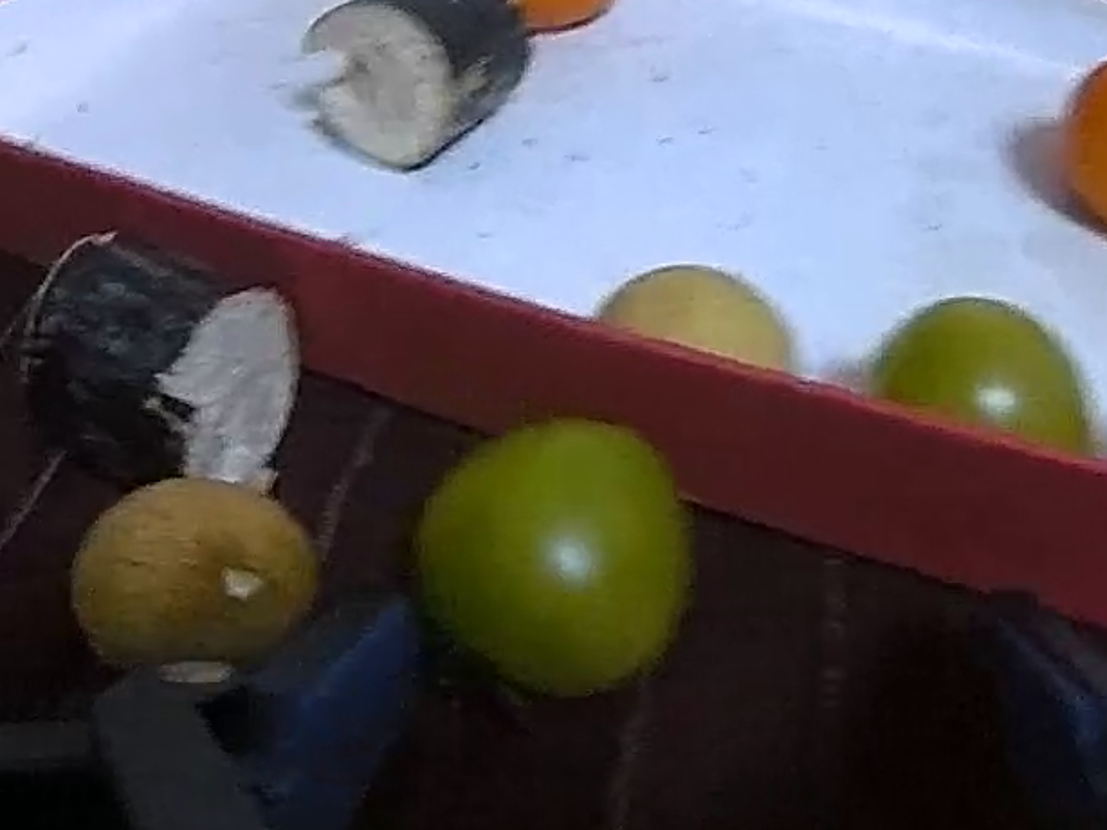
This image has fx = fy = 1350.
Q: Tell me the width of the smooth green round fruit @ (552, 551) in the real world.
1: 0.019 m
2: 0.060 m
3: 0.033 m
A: 3: 0.033 m
